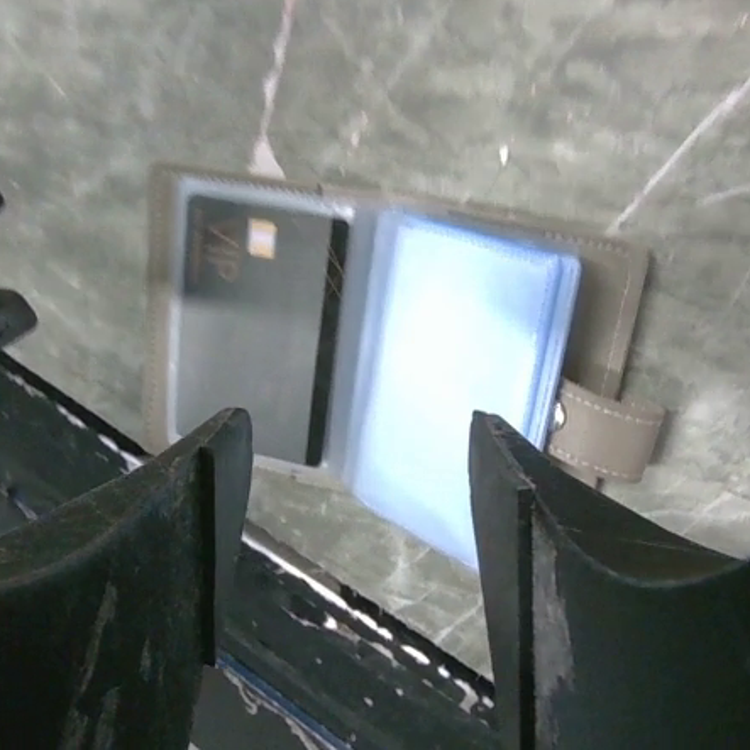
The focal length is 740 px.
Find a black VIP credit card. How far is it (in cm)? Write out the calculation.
Location: (261, 288)
Edges: (177, 321), (334, 338)
Size in pixels = sqrt((334 - 177)^2 + (338 - 321)^2) = 158 px
Physical size: about 5.3 cm
Depth = focal length * physical size / size in pixels = 740 * 5.3 / 158 = 24.8 cm
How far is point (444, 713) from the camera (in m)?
0.260
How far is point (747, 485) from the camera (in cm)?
19.5
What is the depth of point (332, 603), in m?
0.275
